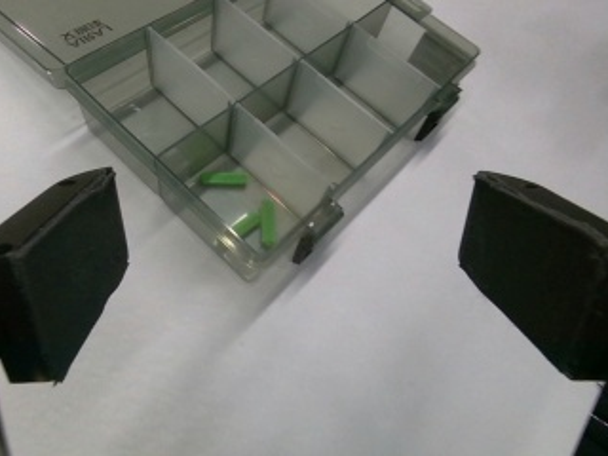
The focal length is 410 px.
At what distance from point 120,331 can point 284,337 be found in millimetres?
74

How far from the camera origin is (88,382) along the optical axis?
0.164m

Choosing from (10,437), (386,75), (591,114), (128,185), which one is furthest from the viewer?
(591,114)

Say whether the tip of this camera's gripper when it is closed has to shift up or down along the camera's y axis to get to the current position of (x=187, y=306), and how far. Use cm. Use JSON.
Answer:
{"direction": "down", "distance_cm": 4.1}

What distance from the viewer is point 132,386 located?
167 mm

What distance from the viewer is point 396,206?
242 mm

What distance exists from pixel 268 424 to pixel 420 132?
184mm

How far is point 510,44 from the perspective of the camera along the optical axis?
1.115 feet

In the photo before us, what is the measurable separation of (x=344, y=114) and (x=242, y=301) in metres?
0.111

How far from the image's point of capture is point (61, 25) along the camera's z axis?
0.220 meters

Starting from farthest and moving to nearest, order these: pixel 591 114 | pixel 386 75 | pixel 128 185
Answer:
1. pixel 591 114
2. pixel 386 75
3. pixel 128 185

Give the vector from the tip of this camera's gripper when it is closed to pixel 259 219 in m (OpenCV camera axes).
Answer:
(-0.019, 0.000, 0.106)

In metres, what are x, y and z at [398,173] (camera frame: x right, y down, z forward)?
(0.056, -0.033, 0.253)

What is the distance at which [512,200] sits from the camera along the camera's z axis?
0.087 metres

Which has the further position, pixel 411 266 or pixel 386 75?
pixel 386 75

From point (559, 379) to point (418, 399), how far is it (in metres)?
0.080

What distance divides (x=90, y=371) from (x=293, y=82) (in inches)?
6.97

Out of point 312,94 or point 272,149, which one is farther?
point 312,94

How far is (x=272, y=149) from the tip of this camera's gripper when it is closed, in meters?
0.097

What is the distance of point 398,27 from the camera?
272 mm

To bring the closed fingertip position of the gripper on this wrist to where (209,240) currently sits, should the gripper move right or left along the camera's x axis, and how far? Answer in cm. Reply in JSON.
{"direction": "left", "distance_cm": 4.2}

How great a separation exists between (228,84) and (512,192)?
0.204 m

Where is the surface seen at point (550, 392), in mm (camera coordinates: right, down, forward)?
(122, 82, 215)

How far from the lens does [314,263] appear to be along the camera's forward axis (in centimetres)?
21.3

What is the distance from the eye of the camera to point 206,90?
20.5 cm

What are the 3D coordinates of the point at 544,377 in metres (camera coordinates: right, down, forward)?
(0.121, 0.075, 0.218)
